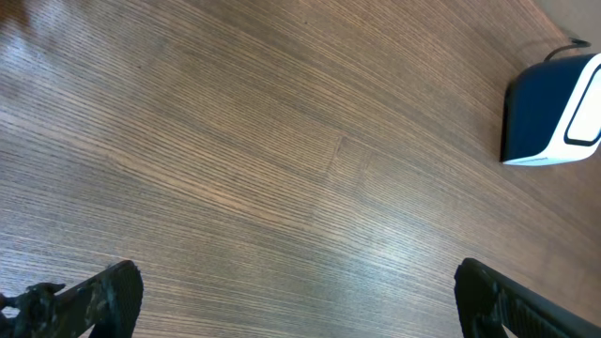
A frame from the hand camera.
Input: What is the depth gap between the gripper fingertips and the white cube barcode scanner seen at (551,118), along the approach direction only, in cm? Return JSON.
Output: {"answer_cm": 24}
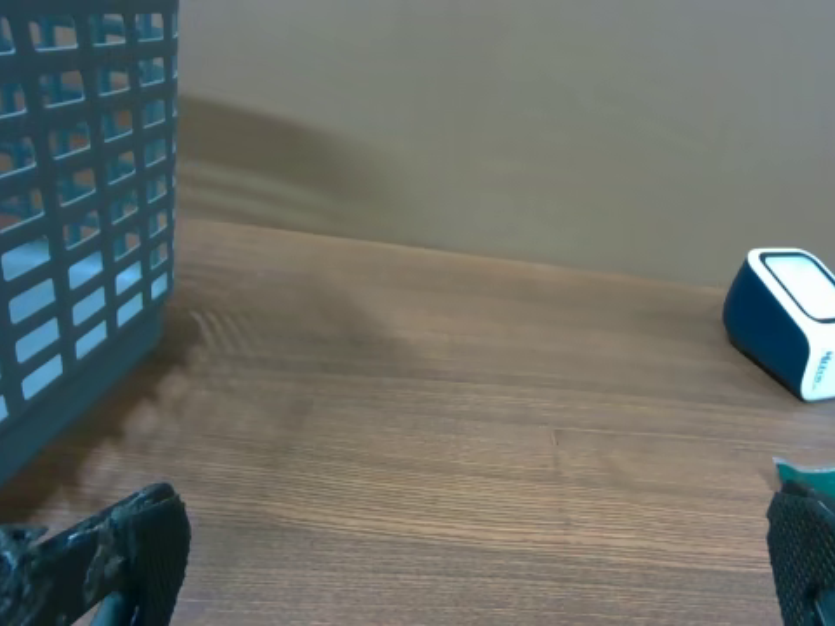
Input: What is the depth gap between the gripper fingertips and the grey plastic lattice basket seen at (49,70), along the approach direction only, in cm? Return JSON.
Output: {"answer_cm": 19}
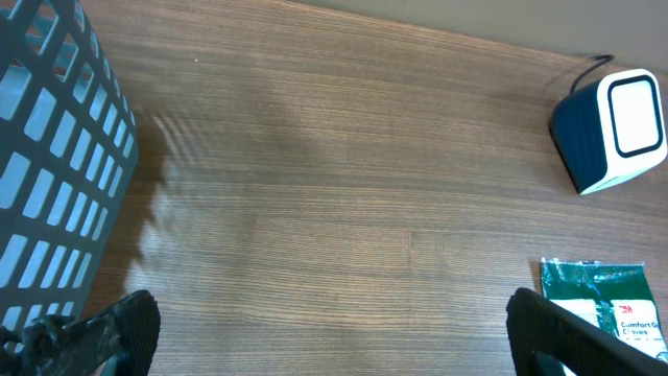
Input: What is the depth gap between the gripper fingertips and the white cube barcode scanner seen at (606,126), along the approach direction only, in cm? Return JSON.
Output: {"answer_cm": 28}
